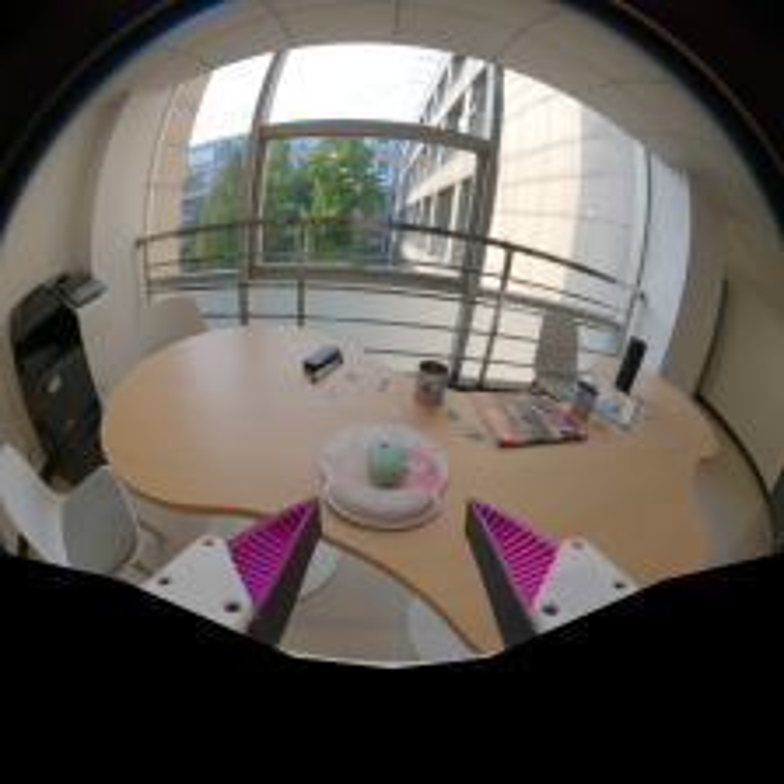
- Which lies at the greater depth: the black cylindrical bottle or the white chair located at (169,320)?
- The white chair is the more distant one.
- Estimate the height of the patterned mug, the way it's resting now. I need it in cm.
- It stands 8.1 centimetres high.
